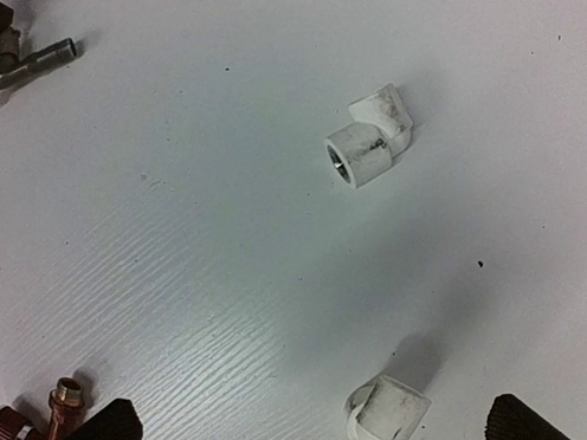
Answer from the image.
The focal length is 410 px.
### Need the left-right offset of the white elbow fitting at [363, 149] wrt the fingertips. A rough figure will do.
My estimate is 3 cm to the right.

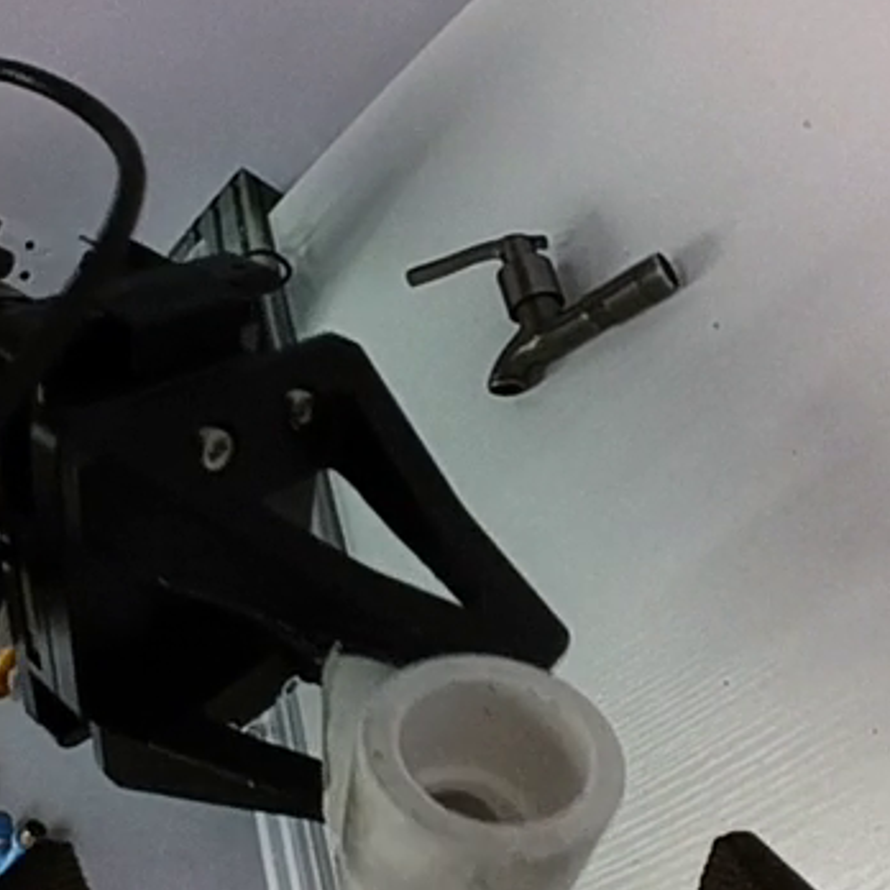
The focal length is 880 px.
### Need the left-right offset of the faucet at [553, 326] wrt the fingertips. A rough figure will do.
My estimate is 7 cm to the right.

